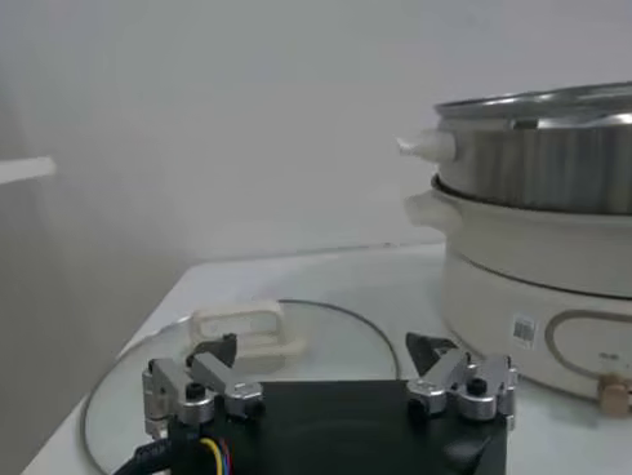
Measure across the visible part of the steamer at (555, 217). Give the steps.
True span: about 21.5 cm
Edge pixels: (555, 90), (555, 387)
Span in pixels = 387 - 90 = 297 px
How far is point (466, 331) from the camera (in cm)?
38.7
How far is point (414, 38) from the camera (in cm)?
60.6
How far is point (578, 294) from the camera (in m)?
0.295
